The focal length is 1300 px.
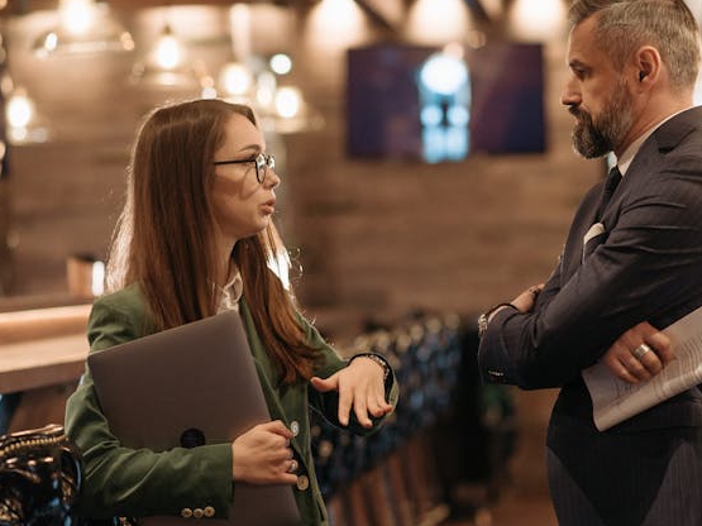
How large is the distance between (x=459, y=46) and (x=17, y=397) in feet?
18.1

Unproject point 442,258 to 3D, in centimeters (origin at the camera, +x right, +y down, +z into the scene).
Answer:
(59, -3, 845)

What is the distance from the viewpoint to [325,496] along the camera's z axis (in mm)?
3787

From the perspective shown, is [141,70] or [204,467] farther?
[141,70]

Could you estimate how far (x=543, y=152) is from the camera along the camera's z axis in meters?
8.26

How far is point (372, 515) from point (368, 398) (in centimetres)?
330

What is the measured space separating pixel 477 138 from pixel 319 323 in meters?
2.23

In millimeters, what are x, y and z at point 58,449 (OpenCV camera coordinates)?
(-371, 237, 1648)

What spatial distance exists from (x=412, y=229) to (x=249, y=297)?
255 inches

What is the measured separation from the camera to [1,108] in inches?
275

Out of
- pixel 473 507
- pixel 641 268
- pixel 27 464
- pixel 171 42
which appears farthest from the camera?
pixel 473 507

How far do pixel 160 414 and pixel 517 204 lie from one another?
22.0ft

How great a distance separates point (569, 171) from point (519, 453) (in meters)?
1.82

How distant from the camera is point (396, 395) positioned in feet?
6.55

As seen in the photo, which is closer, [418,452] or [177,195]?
[177,195]

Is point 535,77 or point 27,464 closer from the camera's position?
point 27,464

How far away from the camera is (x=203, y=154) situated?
193 centimetres

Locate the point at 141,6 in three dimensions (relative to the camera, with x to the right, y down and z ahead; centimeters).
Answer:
(-131, -160, 815)

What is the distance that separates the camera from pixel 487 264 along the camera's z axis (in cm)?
839

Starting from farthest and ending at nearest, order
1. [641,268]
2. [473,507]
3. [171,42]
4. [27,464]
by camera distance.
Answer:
[473,507] → [171,42] → [641,268] → [27,464]

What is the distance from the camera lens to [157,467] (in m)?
1.74

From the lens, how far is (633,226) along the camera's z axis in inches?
76.4

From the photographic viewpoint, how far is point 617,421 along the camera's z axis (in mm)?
1968
